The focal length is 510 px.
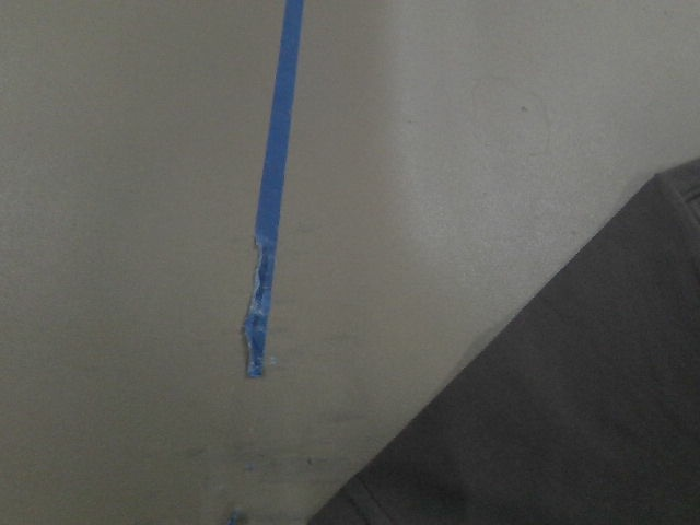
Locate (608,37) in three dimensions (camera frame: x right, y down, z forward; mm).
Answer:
(144, -127, 283)

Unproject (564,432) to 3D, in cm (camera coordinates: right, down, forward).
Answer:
(8.0, 6.2, 19.0)

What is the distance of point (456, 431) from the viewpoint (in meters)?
0.188

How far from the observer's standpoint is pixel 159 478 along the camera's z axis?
0.175 m

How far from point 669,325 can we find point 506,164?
9.8cm

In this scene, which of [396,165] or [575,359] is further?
[396,165]

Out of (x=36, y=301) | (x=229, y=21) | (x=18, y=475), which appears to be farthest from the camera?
(x=229, y=21)

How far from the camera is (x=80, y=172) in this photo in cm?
22.5

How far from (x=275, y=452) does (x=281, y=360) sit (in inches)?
1.31

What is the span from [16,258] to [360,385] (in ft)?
0.487

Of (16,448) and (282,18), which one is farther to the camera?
(282,18)

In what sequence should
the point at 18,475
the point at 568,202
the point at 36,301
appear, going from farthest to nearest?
1. the point at 568,202
2. the point at 36,301
3. the point at 18,475

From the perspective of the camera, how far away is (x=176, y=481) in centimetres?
17.5

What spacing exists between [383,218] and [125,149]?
0.399ft

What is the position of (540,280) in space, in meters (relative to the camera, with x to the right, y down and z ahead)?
(0.081, 0.006, 0.217)

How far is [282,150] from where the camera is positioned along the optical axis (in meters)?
0.237

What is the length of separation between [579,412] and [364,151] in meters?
0.143

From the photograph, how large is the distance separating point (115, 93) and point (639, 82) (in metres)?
0.269

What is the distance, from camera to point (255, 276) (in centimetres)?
20.9

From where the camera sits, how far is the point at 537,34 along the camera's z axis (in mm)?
280

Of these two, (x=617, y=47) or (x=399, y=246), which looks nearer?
(x=399, y=246)

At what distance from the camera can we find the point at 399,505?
17.6 cm

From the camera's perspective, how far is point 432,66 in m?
0.265
